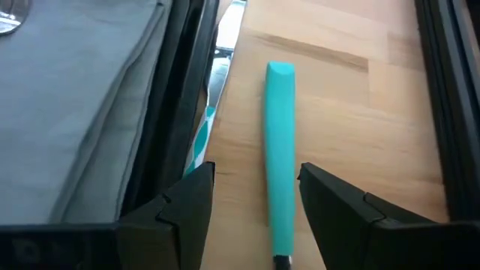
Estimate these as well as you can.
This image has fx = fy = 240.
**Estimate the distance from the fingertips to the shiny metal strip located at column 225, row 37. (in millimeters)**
The shiny metal strip located at column 225, row 37 is 108 millimeters away.

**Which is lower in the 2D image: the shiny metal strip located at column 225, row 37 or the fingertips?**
In the 2D image, the fingertips appear lower than the shiny metal strip located at column 225, row 37.

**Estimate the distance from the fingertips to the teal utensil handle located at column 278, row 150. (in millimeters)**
The teal utensil handle located at column 278, row 150 is 32 millimeters away.

